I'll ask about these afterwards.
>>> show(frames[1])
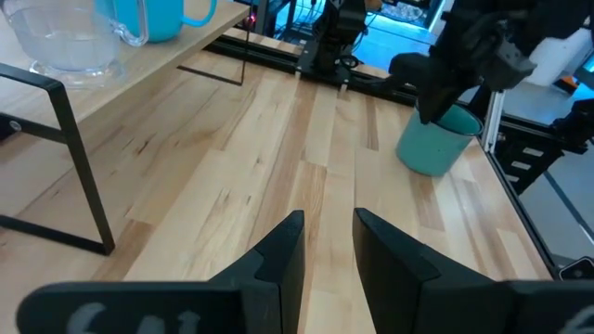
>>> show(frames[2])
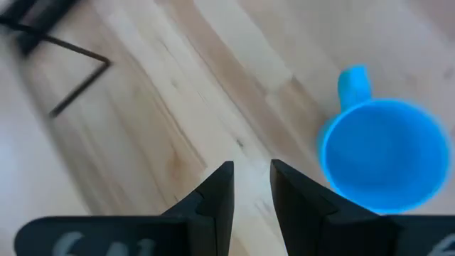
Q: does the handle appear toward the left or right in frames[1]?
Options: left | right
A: left
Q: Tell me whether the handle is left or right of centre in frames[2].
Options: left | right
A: right
